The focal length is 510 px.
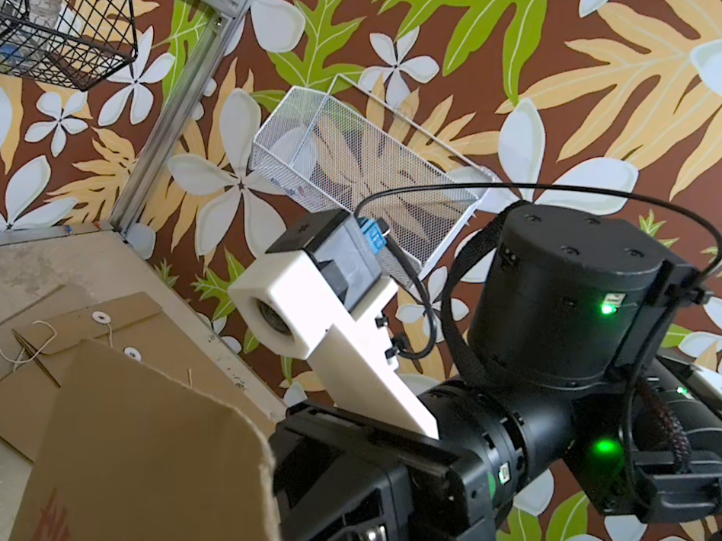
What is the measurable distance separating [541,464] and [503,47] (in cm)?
57.5

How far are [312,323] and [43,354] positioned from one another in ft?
1.564

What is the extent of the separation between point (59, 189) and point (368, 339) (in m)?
0.695

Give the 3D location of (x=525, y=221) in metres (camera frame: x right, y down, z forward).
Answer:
(0.067, -0.019, 0.237)

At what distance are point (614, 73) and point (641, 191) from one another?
13.2 cm

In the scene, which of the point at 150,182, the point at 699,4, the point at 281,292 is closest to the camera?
the point at 281,292

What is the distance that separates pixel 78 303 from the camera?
2.017ft

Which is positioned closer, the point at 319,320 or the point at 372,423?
the point at 319,320

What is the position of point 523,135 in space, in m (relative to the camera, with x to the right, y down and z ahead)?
(0.195, -0.156, 0.703)

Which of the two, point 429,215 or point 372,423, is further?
point 429,215

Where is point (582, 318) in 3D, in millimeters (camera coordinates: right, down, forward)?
(83, 18, 217)

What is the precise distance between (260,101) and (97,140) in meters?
0.253

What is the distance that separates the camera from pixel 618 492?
0.253 metres

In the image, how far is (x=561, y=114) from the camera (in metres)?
0.689

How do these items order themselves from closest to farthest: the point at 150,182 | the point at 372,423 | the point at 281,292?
the point at 281,292
the point at 372,423
the point at 150,182

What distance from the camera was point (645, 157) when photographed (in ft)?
2.207

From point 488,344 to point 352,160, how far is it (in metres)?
0.557

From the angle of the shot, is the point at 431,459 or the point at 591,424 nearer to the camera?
the point at 431,459

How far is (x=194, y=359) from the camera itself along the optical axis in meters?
0.694

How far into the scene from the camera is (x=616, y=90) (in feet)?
2.201

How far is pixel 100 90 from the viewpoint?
65.8 cm

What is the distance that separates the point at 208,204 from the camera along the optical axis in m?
0.842

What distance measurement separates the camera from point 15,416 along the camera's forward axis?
0.439 metres
